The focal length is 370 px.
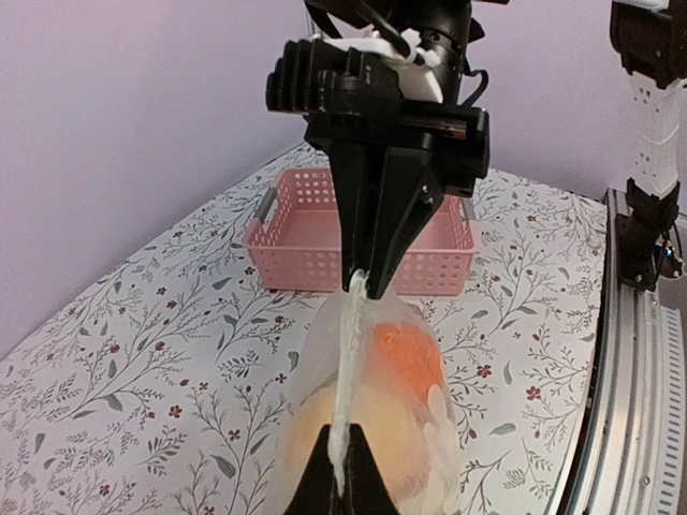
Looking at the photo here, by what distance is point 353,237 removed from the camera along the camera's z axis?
0.609ft

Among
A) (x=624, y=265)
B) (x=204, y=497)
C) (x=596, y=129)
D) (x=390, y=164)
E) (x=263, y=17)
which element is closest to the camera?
(x=390, y=164)

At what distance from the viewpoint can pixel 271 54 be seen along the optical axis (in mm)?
726

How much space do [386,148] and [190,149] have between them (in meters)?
0.586

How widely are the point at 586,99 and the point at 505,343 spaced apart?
54.5 cm

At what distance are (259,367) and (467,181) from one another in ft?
1.030

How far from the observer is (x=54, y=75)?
37.9 centimetres

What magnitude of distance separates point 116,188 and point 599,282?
784mm

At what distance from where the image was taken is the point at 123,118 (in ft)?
1.660

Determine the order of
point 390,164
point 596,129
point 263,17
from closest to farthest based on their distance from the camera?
point 390,164, point 596,129, point 263,17

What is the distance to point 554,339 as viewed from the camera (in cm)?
38.9

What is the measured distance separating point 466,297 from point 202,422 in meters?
0.355

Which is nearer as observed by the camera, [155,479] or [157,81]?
[155,479]

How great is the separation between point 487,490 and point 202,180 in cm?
69.4

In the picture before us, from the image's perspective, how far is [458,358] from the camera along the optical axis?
389 millimetres

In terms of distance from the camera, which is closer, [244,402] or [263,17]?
[244,402]

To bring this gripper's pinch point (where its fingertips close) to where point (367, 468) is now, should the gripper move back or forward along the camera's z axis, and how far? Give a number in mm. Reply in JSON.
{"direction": "back", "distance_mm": 24}

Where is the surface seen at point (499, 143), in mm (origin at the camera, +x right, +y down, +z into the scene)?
(357, -245, 743)

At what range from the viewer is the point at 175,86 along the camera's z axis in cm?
56.8

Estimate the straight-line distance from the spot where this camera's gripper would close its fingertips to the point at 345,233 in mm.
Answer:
112

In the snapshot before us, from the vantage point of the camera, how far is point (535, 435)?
0.304m

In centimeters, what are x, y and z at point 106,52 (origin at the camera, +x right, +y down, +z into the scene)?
(-36.6, -31.5, 43.5)

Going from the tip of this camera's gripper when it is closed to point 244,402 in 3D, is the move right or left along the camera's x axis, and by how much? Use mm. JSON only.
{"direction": "left", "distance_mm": 105}

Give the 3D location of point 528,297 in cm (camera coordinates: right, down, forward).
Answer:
(25.3, 6.0, 44.6)

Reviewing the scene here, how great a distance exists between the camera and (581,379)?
34.1 centimetres

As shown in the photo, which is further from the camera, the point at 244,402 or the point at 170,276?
the point at 170,276

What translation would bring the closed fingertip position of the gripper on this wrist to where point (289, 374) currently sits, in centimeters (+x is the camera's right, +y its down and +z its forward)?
(-5.7, 8.5, 29.8)
